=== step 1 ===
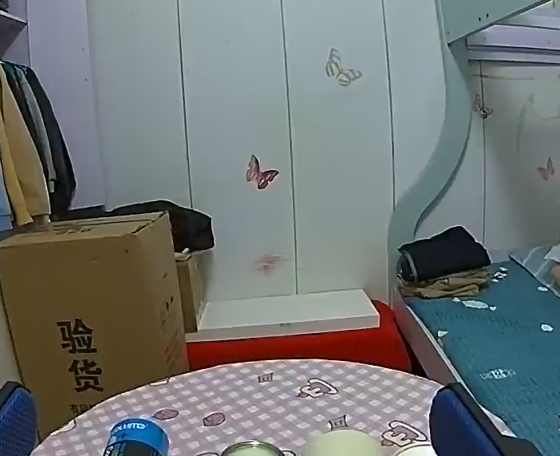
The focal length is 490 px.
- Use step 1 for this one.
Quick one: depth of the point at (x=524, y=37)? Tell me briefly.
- About 5.7 feet.
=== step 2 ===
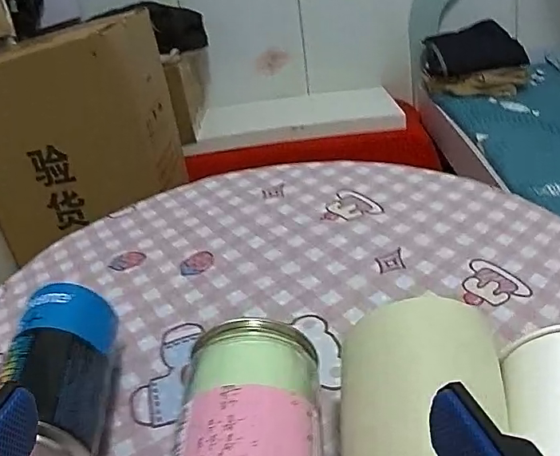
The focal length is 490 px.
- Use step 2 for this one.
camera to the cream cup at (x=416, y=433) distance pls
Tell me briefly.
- That's 0.5 feet.
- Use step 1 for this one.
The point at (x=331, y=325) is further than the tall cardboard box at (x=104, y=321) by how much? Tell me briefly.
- About 1.5 feet further away.
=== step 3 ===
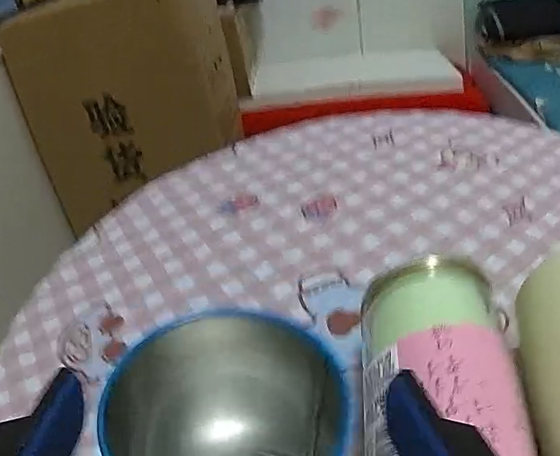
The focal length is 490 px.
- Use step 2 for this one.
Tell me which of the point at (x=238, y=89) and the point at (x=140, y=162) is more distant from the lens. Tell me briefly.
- It's the point at (x=238, y=89).
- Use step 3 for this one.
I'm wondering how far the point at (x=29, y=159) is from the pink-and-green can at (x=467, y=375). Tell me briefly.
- Around 3.7 feet, point to point.
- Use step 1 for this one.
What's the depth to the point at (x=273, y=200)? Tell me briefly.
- Somewhere near 6.2 feet.
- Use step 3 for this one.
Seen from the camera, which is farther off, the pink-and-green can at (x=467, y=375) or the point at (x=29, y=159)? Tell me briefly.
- I think the point at (x=29, y=159).
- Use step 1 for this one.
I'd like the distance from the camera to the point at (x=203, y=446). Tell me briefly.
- It's 1.7 feet away.
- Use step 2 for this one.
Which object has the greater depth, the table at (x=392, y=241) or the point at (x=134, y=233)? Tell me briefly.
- The point at (x=134, y=233) is farther.
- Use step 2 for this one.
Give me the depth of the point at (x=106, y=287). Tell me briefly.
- It's about 1.2 feet away.
